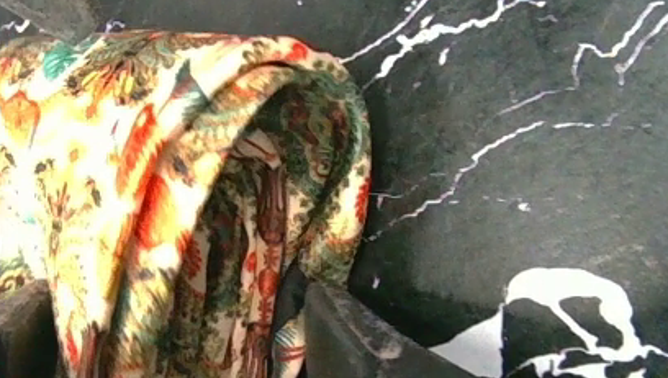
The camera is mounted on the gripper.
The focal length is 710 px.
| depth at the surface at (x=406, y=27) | 14.8 cm |
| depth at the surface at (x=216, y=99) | 11.3 cm |
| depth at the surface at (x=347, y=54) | 15.7 cm |
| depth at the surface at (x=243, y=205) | 13.0 cm |
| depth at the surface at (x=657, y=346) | 11.8 cm |
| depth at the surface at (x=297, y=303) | 14.4 cm |
